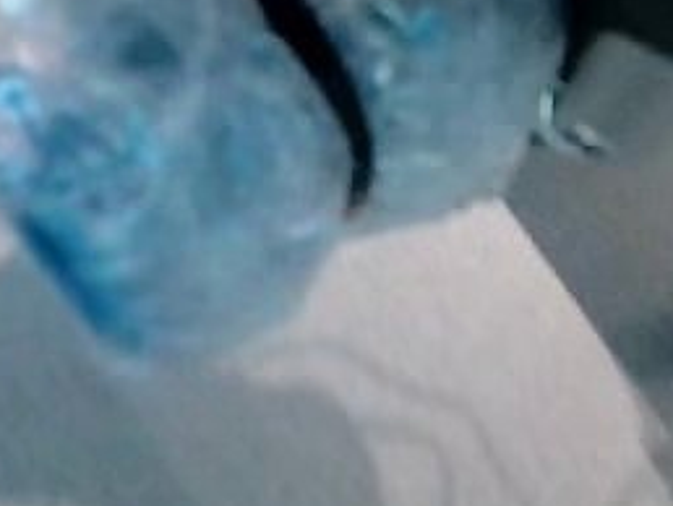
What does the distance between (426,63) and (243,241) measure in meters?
0.026

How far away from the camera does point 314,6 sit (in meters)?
0.078

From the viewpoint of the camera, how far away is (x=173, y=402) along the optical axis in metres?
0.402

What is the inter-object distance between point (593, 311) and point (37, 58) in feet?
1.624

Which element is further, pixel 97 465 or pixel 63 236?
pixel 97 465

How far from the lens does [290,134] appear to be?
76 mm

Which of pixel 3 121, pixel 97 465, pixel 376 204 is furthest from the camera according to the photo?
pixel 97 465

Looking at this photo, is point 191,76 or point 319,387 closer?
point 191,76

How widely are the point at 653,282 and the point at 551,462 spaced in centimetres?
13.8

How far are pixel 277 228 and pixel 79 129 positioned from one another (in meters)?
0.022

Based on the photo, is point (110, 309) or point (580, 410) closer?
point (110, 309)

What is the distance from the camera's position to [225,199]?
0.242ft

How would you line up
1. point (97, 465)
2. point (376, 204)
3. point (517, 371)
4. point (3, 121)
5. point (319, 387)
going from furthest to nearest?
point (517, 371) > point (319, 387) > point (97, 465) > point (376, 204) > point (3, 121)

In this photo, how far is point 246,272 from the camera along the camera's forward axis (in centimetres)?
7.9

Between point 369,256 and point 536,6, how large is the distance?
36.6 cm

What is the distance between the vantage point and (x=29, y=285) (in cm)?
37.4

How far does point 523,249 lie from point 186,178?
1.464ft

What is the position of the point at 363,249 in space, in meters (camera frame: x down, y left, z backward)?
(-0.003, -0.015, -0.452)

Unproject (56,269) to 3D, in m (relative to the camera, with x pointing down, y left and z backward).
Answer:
(0.002, 0.027, -0.077)

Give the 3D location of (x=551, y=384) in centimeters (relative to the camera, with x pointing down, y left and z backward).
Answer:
(7.8, -12.8, -50.3)

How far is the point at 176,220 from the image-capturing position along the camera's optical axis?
72 millimetres

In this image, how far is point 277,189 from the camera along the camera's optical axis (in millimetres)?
77

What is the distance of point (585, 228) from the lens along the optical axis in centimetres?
52.1
